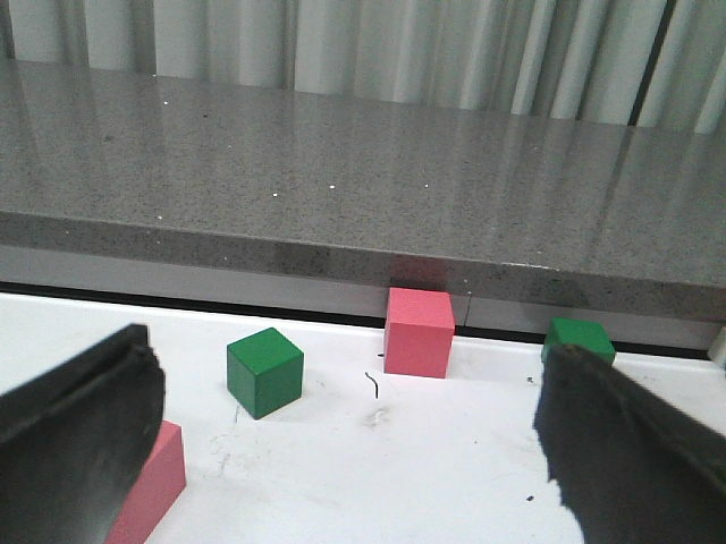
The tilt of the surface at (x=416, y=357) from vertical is 1 deg.
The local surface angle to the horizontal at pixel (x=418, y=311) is 0 deg.
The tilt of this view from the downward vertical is 59 deg.
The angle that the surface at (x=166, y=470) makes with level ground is 89 deg.
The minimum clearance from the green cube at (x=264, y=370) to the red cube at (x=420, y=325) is 8.1 cm.
